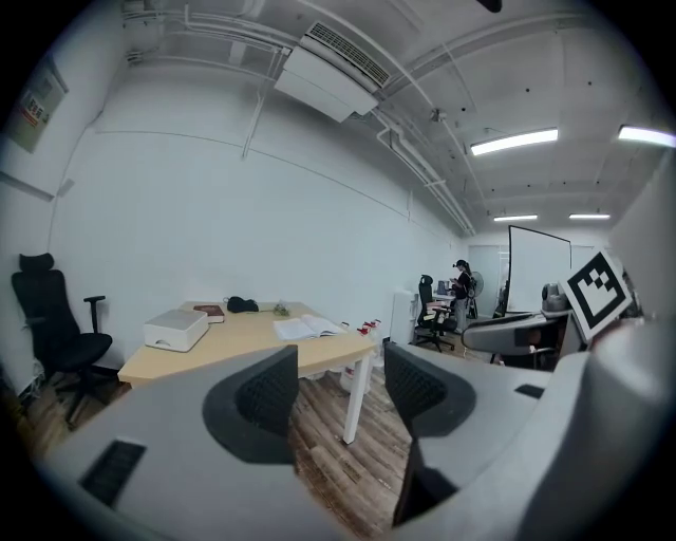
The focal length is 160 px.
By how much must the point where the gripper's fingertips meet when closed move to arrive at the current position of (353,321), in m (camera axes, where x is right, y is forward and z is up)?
(0.141, 1.838, -0.617)

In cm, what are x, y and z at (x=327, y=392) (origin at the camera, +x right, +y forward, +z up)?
(-12.1, 121.1, -110.7)

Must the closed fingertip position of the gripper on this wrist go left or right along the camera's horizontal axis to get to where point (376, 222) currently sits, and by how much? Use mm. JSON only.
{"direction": "right", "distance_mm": 484}

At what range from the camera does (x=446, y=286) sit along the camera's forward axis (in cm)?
313.1

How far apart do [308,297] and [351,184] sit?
146.2 cm

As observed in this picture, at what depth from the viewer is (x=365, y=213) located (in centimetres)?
203.6

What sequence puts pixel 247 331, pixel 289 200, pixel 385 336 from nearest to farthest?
pixel 247 331
pixel 289 200
pixel 385 336

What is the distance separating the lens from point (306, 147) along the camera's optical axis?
1.486 meters

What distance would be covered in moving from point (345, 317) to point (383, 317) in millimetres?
755

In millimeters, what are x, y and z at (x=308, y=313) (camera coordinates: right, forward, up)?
(-247, 1175, -340)

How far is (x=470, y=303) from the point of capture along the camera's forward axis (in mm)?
2942

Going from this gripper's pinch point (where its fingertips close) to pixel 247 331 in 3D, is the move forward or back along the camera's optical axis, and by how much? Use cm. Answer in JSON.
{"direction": "forward", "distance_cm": 58.7}

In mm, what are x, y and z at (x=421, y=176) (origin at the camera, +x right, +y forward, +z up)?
(1332, 2266, 1521)

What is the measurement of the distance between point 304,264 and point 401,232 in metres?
1.793

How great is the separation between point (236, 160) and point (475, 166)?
14.186 ft

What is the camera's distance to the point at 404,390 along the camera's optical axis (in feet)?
0.229

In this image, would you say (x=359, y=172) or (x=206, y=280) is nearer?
(x=206, y=280)

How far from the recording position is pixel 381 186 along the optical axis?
2.231 metres

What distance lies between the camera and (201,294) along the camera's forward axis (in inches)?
39.78

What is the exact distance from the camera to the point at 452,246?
4363 millimetres

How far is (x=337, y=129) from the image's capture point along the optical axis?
1.723 metres

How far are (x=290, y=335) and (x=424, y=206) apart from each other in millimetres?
3531

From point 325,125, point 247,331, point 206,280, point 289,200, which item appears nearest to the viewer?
point 247,331

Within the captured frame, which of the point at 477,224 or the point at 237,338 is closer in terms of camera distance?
the point at 237,338

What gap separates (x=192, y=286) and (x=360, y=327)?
186.9 centimetres

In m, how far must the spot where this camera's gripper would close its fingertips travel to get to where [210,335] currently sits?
0.783
